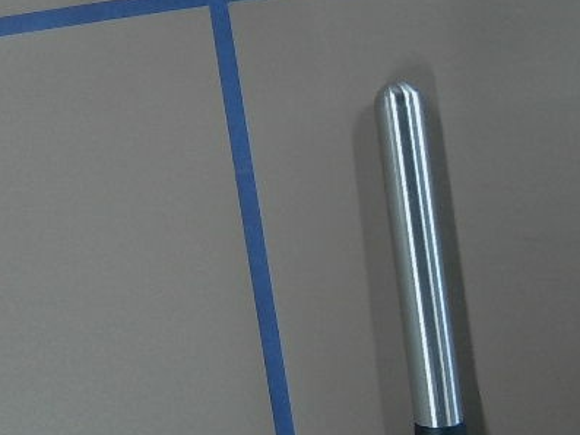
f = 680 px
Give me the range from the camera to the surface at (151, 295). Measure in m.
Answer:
About 0.36 metres
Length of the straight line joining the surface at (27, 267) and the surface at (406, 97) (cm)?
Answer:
About 21 centimetres
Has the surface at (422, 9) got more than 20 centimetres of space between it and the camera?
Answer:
Yes
